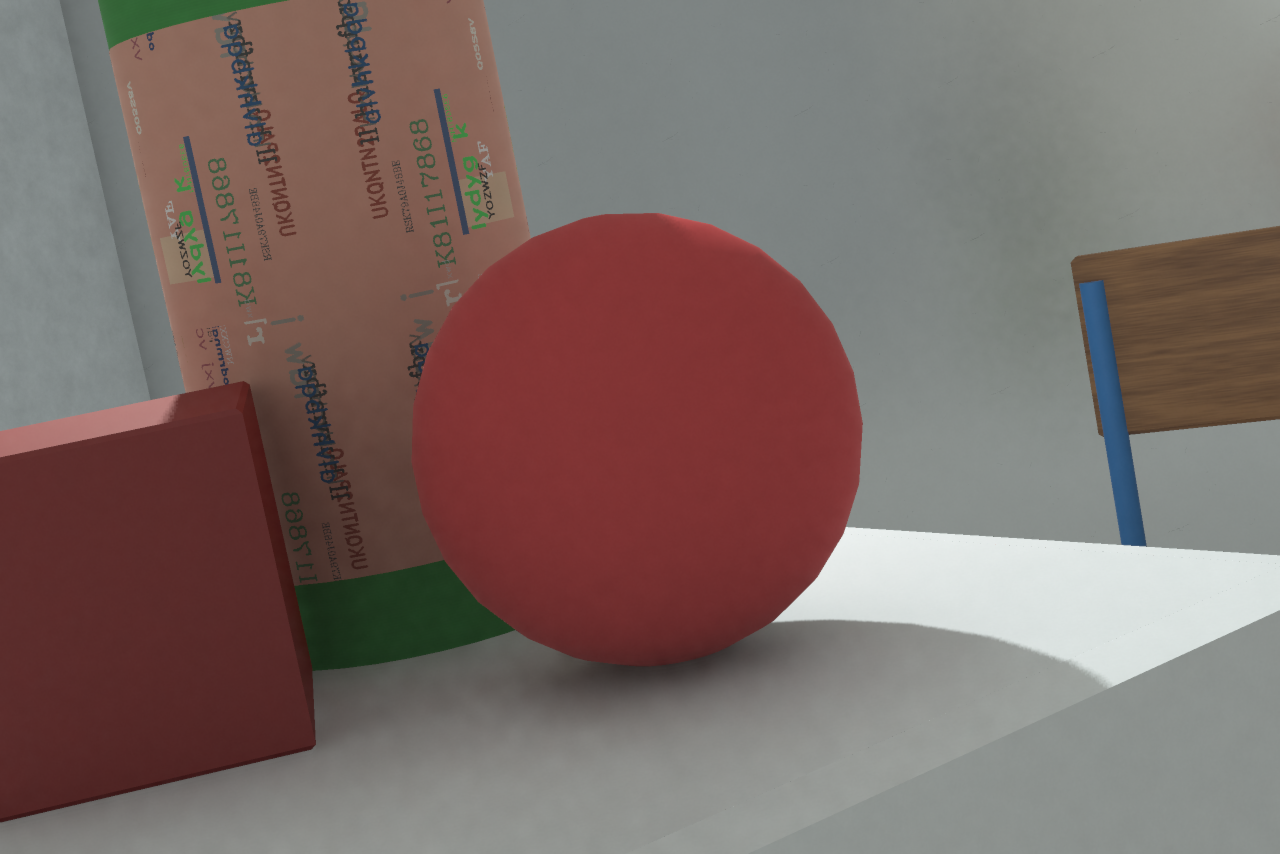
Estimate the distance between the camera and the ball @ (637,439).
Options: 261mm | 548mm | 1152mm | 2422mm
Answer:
261mm
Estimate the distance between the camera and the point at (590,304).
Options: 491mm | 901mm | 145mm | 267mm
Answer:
267mm
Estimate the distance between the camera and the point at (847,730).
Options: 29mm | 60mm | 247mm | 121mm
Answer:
247mm
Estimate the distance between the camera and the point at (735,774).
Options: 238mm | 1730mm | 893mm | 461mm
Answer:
238mm
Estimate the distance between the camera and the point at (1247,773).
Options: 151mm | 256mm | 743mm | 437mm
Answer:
256mm
